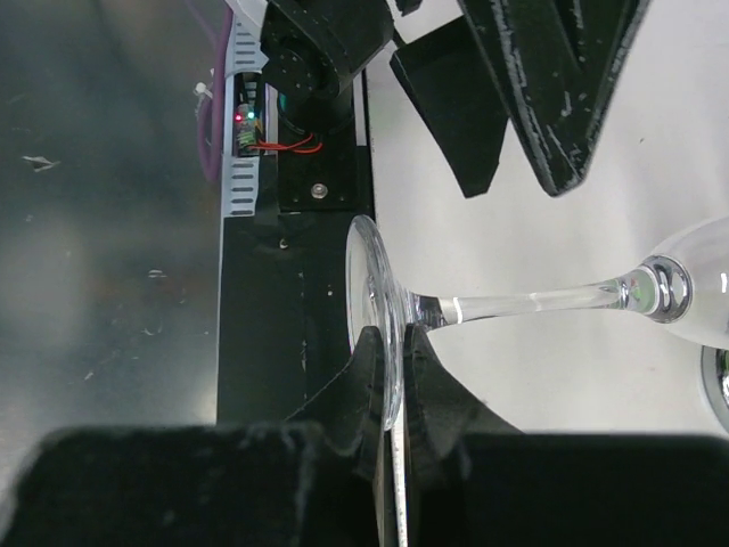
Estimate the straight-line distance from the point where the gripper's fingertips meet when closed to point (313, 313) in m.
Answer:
0.262

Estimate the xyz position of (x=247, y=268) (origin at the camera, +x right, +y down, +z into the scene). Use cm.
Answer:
(-9.5, -0.4, 41.4)

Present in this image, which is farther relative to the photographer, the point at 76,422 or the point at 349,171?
the point at 349,171

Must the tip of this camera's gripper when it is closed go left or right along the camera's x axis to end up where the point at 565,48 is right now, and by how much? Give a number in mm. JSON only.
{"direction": "right", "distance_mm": 48}

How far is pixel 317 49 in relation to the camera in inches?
12.85

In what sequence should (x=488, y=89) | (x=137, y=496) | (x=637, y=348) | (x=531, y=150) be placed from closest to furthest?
(x=137, y=496) < (x=531, y=150) < (x=488, y=89) < (x=637, y=348)

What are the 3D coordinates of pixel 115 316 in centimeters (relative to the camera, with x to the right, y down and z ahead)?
(-19.4, 3.4, 39.8)

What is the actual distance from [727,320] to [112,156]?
0.459m

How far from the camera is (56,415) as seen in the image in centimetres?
37.4

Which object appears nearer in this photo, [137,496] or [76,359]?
[137,496]

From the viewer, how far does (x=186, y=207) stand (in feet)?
1.408

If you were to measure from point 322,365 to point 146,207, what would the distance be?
0.200 metres

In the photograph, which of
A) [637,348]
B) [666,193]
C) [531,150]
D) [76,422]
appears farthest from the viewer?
[666,193]

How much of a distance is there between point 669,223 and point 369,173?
28.9cm

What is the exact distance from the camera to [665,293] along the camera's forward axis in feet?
0.570

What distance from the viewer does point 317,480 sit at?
0.036 m

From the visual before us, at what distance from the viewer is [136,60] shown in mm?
472

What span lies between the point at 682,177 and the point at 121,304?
0.526 metres

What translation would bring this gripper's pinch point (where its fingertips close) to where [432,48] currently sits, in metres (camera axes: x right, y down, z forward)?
(0.023, -0.128, 0.086)

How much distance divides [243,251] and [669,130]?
0.438m

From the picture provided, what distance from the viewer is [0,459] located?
1.195 ft

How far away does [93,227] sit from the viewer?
42.0 centimetres

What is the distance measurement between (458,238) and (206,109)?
0.256 meters

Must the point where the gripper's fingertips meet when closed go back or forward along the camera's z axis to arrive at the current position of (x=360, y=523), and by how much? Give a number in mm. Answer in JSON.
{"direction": "back", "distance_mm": 93}

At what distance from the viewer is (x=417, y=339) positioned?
0.422 ft

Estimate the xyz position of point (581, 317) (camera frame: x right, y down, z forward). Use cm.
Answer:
(19.0, 3.8, 41.5)

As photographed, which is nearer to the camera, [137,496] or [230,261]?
[137,496]
